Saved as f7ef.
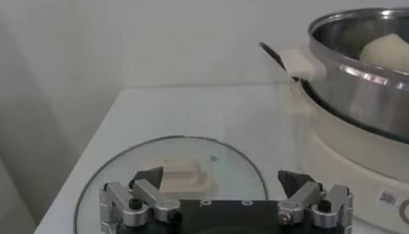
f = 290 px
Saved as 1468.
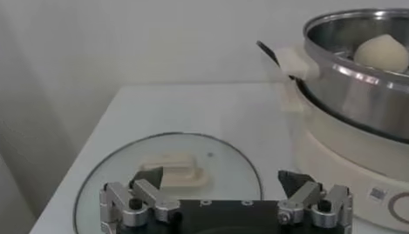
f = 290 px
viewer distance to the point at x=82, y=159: 52.4 centimeters
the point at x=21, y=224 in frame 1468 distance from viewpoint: 76.9 centimeters
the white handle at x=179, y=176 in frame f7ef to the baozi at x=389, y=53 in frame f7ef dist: 35.3 centimeters
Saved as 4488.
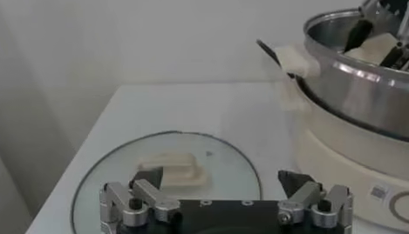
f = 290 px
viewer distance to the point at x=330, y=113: 36.0 centimeters
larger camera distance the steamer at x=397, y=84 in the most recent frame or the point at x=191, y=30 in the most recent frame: the point at x=191, y=30 in the most recent frame
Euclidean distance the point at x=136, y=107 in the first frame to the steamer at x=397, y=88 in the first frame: 51.8 centimeters
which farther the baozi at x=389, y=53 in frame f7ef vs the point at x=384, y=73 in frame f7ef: the baozi at x=389, y=53 in frame f7ef
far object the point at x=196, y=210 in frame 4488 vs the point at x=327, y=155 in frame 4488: the point at x=327, y=155 in frame 4488
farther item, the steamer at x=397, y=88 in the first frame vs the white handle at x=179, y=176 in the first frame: the white handle
